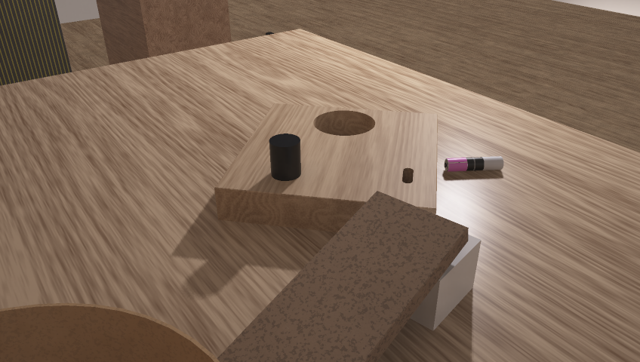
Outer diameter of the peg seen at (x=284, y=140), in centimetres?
2.1 cm.
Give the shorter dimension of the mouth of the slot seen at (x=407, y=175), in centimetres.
0.7 cm.
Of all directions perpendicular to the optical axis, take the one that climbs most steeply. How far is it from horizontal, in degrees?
60 deg.
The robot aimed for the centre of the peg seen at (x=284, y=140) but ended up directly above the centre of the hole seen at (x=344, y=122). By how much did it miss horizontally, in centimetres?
9.6 cm.
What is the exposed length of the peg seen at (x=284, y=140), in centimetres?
2.5 cm.
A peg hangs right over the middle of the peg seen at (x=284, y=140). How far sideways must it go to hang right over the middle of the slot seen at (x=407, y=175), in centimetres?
8.3 cm.
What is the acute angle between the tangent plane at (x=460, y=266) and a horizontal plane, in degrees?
89 deg.
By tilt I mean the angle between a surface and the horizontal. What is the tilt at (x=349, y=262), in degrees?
15 deg.
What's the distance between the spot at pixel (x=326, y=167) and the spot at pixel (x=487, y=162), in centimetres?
13.1 cm.
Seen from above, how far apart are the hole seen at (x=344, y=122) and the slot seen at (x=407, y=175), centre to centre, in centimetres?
9.8 cm.
